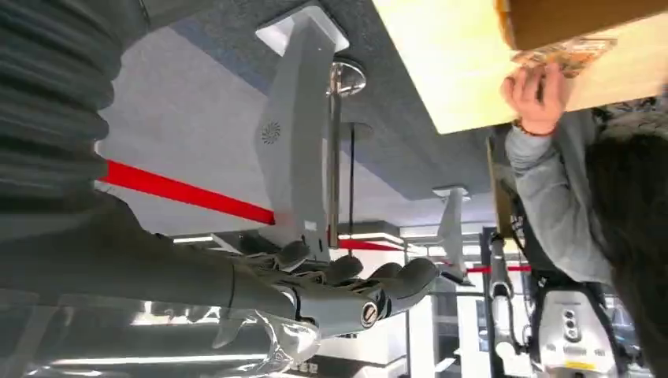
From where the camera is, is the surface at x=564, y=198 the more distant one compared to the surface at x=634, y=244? yes
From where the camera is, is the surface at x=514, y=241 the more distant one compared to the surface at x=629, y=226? yes
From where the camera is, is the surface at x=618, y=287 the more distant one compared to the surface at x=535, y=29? yes
